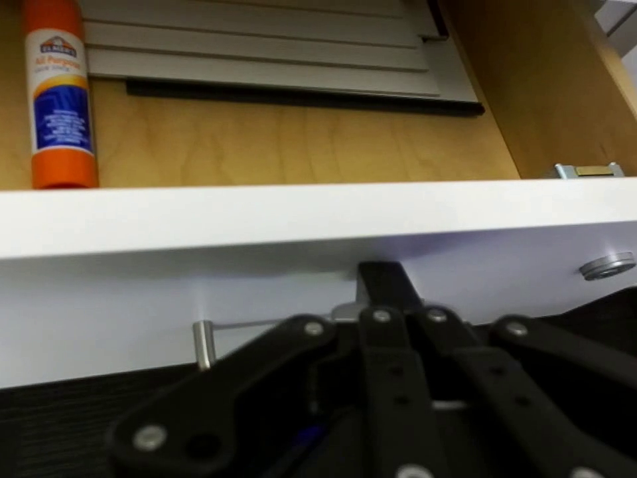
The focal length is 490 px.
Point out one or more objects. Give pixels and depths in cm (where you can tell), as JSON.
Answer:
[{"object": "metal handle", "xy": [204, 344]}, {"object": "round lock", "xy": [608, 266], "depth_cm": 20.3}, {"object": "orange glue stick", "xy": [60, 99]}]

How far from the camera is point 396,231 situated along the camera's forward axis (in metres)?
0.146

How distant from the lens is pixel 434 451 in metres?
0.075

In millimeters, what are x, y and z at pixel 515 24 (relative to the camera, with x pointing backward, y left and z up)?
(-322, -126, 138)

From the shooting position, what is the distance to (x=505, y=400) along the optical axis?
90 millimetres

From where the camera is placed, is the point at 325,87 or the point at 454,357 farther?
the point at 325,87

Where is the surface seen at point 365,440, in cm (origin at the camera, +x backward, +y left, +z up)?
(-8.2, -0.8, -3.4)

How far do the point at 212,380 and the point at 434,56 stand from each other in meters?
0.320

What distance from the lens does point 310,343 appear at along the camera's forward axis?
114 millimetres

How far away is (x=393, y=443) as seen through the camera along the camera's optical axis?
0.249 ft

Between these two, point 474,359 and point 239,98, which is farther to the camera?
point 239,98

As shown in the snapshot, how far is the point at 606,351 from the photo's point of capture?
0.116m

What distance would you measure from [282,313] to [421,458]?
0.124m

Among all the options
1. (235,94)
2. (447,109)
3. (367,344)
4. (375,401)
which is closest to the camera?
(375,401)

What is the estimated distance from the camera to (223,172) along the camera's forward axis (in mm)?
278

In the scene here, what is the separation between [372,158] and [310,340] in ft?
0.698

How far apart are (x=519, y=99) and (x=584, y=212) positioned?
0.583 ft

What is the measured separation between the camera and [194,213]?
0.131 m
